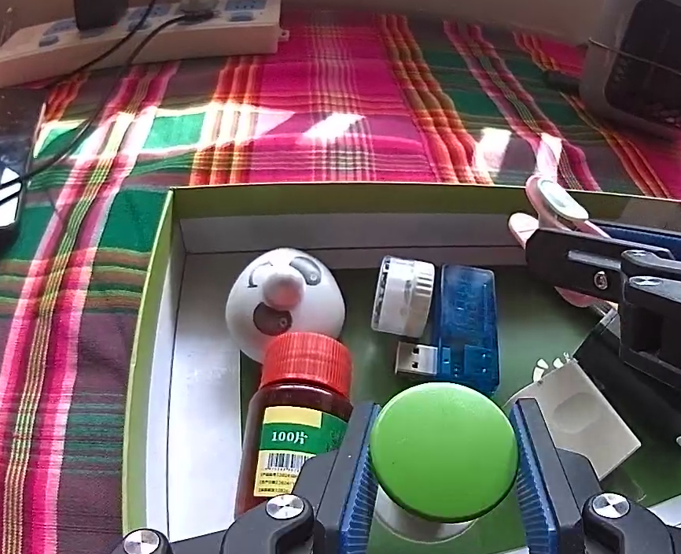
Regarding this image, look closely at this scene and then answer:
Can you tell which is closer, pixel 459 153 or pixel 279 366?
pixel 279 366

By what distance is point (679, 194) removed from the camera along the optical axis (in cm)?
27.3

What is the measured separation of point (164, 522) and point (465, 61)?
38.5 cm

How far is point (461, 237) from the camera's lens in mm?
203

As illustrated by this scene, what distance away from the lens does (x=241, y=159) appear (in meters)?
0.243

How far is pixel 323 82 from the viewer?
317 millimetres

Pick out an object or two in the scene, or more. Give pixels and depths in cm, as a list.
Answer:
- brown pill bottle [295,412]: 12.4 cm
- white round plug adapter [403,294]: 16.2 cm
- green-rimmed box [149,336]: 14.2 cm
- green-capped container [443,450]: 9.6 cm

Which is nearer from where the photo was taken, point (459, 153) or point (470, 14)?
point (459, 153)

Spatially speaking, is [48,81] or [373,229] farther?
[48,81]

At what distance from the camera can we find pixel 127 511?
0.099m

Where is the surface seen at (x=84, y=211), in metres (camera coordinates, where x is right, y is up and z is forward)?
(-0.128, 0.032, 0.215)

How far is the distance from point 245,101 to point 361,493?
0.842 feet

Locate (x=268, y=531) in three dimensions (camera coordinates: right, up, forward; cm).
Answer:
(-1.4, -4.3, 7.4)

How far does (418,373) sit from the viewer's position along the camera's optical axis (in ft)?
0.523

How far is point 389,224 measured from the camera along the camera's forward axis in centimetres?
19.5

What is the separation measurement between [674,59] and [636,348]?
31.9cm

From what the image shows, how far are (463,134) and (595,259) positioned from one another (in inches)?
7.04

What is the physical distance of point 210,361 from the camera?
0.167 m
